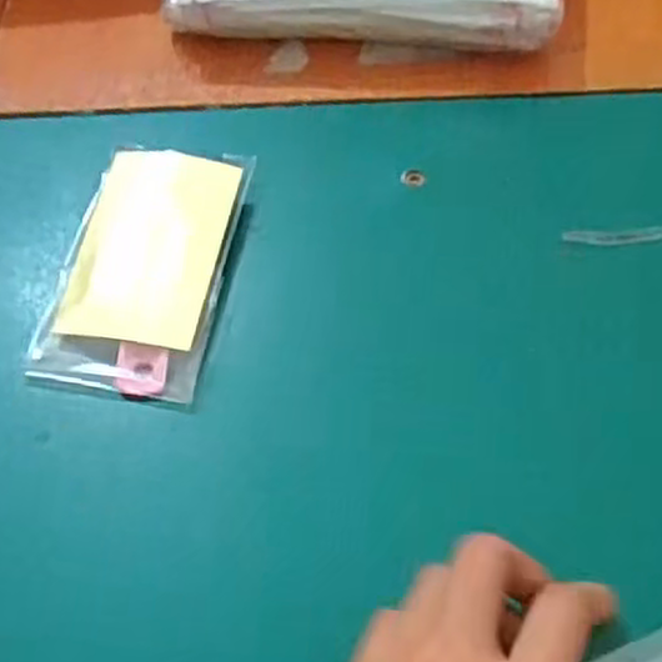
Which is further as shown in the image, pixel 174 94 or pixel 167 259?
pixel 174 94

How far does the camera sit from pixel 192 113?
0.45 m

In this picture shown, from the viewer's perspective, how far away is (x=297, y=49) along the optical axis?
0.46 metres

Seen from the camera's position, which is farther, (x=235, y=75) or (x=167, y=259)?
(x=235, y=75)

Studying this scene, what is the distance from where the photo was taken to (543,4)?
0.43m

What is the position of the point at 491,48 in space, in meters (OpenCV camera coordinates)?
(0.080, -0.141, 0.461)

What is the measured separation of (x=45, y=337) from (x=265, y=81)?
16.9cm

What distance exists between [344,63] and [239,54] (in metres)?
0.05

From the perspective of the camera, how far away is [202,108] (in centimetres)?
44.9

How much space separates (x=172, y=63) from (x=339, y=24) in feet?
0.28

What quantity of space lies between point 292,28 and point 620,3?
0.17m

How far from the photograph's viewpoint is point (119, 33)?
47.2cm

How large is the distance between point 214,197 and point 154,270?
0.04 m

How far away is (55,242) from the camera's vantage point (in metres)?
0.42

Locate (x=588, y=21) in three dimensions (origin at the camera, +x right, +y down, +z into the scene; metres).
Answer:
(0.130, -0.157, 0.467)

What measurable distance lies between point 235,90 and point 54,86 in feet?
0.30

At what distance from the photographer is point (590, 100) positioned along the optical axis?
0.44 meters

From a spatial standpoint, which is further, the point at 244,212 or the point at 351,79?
the point at 351,79

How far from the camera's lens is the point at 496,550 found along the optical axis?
0.29 m

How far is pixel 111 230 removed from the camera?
39.7 cm

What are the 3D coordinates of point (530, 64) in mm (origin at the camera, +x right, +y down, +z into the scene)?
(98, -132, 456)
